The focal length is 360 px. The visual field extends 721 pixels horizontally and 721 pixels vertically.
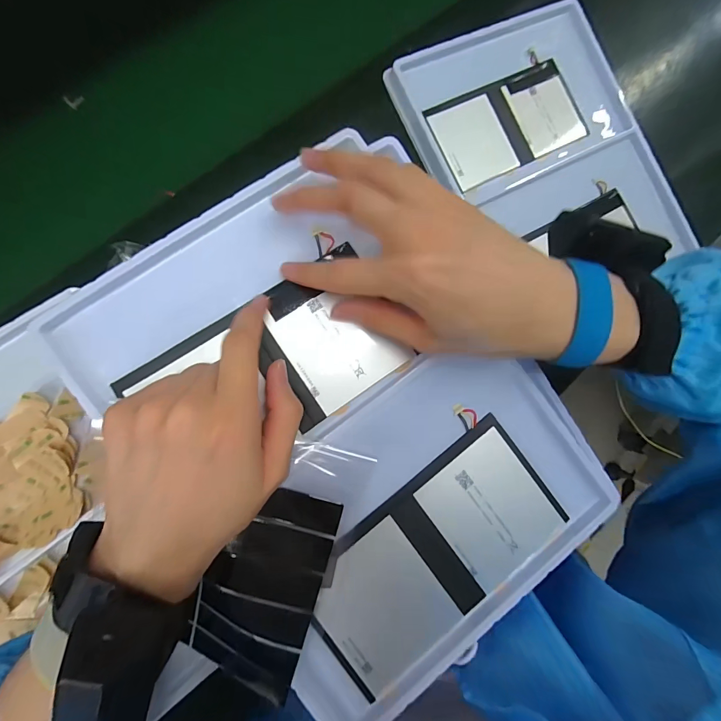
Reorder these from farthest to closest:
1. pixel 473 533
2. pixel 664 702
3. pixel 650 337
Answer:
pixel 473 533
pixel 650 337
pixel 664 702

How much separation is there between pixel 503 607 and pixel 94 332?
0.310 metres

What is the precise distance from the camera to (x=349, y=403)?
23.8 cm

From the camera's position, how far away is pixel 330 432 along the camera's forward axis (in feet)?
0.764

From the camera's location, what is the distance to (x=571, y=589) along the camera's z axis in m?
0.231

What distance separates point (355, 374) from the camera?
9.41 inches

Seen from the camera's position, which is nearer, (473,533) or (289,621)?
(289,621)

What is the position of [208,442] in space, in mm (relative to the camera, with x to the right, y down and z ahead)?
(-70, 37, 165)

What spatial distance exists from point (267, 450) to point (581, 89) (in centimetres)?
51.4

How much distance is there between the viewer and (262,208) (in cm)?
23.4

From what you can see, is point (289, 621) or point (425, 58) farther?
point (425, 58)

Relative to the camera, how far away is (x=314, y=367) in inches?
9.31

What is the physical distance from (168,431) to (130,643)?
0.261 ft

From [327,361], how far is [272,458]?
0.073 m

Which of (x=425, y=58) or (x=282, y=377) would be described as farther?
(x=425, y=58)

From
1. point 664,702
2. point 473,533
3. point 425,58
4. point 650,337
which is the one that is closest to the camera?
point 664,702

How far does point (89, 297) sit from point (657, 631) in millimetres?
359

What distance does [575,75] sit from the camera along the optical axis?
1.334 ft

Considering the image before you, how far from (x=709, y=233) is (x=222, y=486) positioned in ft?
2.032

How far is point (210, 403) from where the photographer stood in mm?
170

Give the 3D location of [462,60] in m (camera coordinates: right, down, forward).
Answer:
(0.105, -0.311, 0.372)

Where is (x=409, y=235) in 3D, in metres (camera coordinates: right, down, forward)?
(0.024, -0.062, 0.179)

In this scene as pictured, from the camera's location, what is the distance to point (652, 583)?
23.2 cm
